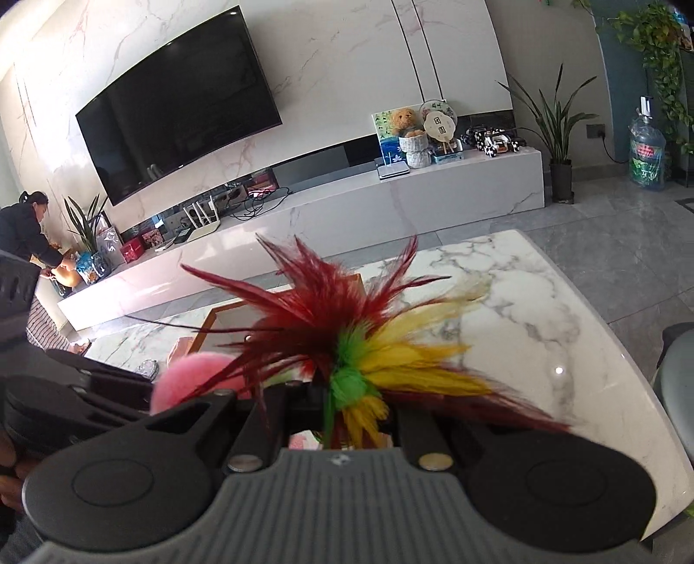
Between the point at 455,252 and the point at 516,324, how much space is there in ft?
0.744

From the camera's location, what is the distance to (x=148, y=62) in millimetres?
1167

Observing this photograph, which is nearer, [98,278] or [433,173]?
[433,173]

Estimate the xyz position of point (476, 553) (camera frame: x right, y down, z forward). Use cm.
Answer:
(1.9, 3.8, 3.2)

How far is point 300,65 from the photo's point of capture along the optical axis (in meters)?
1.320

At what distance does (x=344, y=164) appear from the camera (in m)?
1.637

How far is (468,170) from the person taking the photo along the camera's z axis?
4.455 feet

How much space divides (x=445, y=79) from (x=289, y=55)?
787mm

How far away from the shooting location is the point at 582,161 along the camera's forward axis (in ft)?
4.930

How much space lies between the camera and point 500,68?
1237 mm

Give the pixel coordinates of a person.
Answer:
(26, 229)

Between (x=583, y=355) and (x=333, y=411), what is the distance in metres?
0.371

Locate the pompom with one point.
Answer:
(195, 377)

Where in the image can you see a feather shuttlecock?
(356, 347)

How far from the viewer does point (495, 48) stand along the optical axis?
117.2cm

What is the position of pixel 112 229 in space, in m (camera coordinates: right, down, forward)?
(-1.587, -0.430, 1.823)

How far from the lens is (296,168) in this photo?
1.658m

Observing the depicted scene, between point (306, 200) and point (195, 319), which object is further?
point (306, 200)

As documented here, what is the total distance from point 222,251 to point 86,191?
49.68 inches
